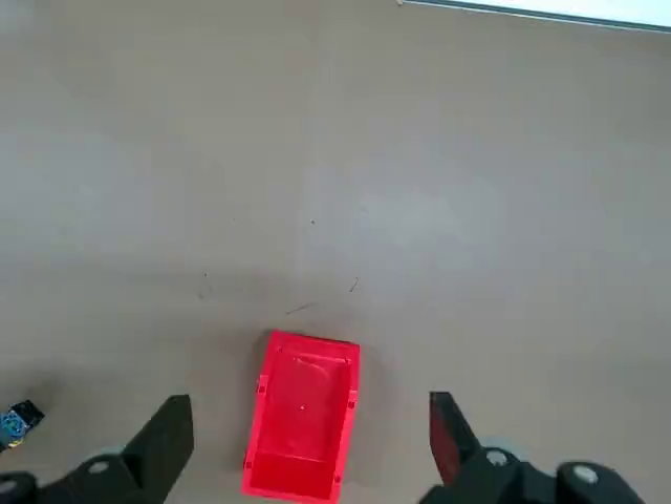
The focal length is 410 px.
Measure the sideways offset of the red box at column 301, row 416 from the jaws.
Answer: Compared with the fingertips, the red box at column 301, row 416 sits off to the side by 39 mm to the left.
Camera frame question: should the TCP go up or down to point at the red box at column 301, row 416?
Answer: To be aimed dead at the red box at column 301, row 416, I should move in my camera view down.
